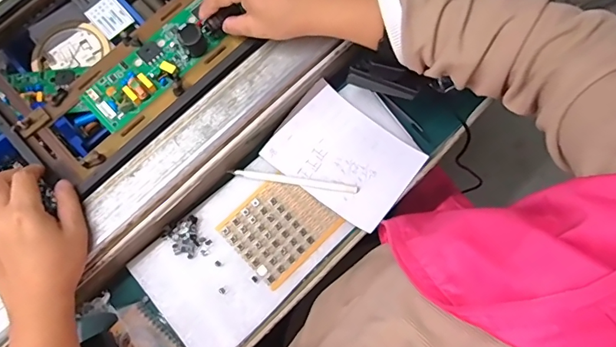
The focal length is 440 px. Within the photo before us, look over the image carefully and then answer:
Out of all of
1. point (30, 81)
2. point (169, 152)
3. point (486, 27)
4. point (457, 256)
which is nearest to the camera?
point (457, 256)

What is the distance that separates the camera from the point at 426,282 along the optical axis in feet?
1.02

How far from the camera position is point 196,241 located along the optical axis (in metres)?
0.44

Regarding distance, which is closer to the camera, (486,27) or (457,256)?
(457,256)

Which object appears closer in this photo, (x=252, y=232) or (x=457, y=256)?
(x=457, y=256)

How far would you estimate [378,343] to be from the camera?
0.31 m

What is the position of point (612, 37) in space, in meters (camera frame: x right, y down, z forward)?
(0.224, -0.100, 0.335)

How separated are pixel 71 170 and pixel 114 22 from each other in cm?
21.9

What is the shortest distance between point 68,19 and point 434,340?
557 millimetres

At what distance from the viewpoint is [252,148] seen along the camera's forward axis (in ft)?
1.49

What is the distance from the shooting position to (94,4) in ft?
1.77

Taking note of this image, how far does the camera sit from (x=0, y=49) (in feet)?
1.75

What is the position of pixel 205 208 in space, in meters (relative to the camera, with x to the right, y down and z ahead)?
(-0.107, 0.036, 0.452)

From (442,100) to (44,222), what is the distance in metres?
0.40

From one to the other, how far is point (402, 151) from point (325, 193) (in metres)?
0.09

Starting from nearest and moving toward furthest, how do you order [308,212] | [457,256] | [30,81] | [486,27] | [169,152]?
[457,256] → [486,27] → [169,152] → [308,212] → [30,81]

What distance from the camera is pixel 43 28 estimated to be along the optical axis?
0.55 meters

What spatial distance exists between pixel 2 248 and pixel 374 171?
0.34 meters

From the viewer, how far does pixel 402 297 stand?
32.8 cm

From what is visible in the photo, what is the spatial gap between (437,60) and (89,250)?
13.86 inches

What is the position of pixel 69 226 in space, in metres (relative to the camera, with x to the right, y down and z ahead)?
(-0.203, 0.045, 0.365)

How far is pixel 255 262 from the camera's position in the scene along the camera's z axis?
1.442 ft

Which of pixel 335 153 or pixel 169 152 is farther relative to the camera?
pixel 335 153
